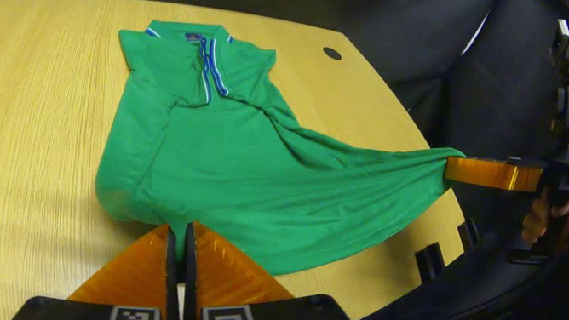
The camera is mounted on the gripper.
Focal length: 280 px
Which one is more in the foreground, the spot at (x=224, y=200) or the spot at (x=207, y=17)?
The spot at (x=224, y=200)
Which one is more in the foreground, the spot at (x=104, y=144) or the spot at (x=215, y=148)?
The spot at (x=104, y=144)
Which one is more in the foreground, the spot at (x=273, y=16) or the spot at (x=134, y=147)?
The spot at (x=134, y=147)
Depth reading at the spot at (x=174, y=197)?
24.0 centimeters
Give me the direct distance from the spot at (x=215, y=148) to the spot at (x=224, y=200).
7.4 centimeters
